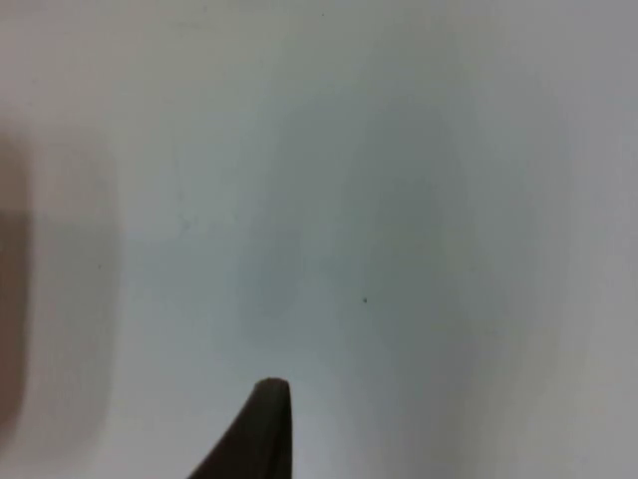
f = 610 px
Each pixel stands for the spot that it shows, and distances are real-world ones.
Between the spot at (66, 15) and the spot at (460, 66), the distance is 24.6 cm.
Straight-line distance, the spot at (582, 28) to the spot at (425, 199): 14.7 cm.
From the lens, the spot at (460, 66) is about 37.2 cm away.
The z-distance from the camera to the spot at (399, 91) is 37.0 cm.
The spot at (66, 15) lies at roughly 38.2 cm from the camera.
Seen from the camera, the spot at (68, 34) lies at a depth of 37.9 cm.
